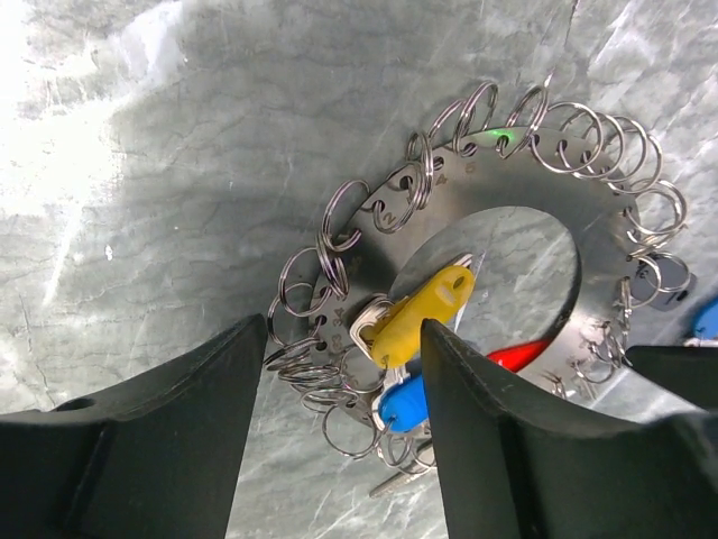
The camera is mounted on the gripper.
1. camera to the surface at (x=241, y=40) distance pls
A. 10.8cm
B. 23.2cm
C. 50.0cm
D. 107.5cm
A. 10.8cm
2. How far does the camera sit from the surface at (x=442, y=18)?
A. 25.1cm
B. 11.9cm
B. 11.9cm
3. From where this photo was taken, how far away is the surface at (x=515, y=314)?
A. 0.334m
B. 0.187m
B. 0.187m
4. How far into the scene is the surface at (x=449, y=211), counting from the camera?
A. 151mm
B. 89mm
A. 151mm
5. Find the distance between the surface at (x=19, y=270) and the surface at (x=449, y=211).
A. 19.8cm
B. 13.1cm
B. 13.1cm
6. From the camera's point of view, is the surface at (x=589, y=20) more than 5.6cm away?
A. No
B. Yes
B. Yes
